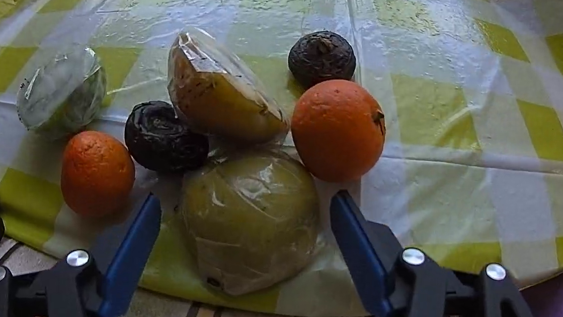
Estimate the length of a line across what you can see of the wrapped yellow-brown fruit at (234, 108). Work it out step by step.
Physical span ≈ 5.6 cm
Edges: (168, 55), (274, 140)
Span in the image = √((274 - 168)² + (140 - 55)²) = 136 px
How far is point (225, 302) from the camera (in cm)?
10.7
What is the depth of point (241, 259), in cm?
10.1
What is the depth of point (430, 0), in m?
0.246
